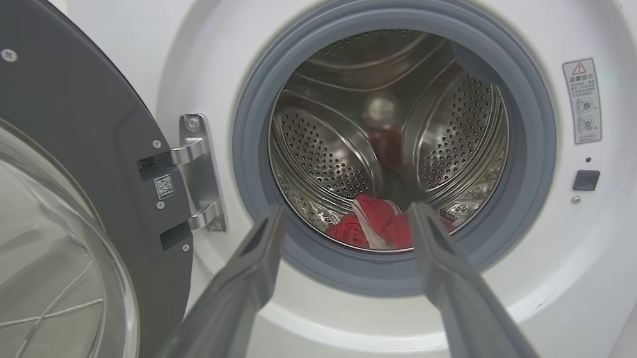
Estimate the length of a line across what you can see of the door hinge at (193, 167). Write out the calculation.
True size ≈ 12.6 cm
Opposite edges: (184, 114), (205, 228)
Size in the image = √((205 - 184)² + (228 - 114)²) = 116 px
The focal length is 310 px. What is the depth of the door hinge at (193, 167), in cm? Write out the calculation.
Depth = focal length × true size / size in the image = 310 × 12.6 / 116 = 33.7 cm
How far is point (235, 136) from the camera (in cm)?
33.5
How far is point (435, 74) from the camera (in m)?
0.688
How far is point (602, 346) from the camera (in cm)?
39.6
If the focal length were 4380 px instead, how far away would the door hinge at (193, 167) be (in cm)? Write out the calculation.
Depth = focal length × true size / size in the image = 4380 × 12.6 / 116 = 475.8 cm
